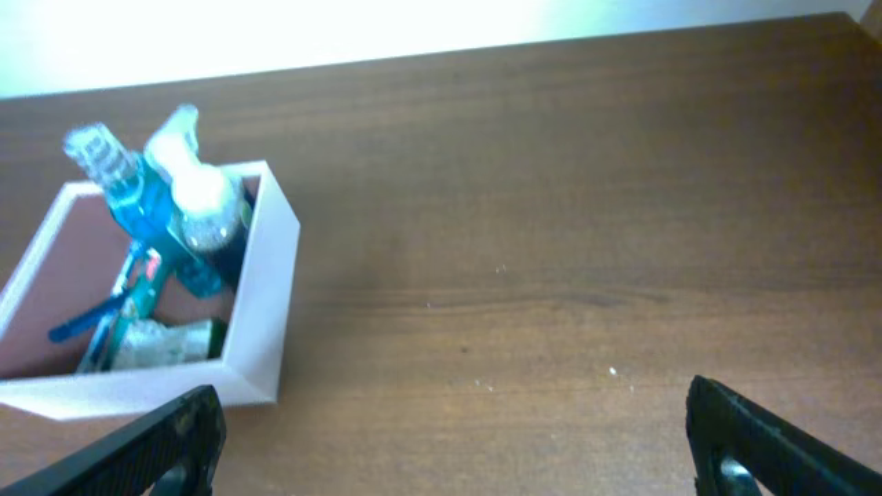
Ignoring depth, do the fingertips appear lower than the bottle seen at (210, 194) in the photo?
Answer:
yes
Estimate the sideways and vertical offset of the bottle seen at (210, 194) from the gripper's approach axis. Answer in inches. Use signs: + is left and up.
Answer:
(7.0, -1.4)
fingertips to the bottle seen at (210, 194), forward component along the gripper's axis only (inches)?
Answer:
10.2
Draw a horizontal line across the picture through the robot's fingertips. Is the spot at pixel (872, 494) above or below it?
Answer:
below
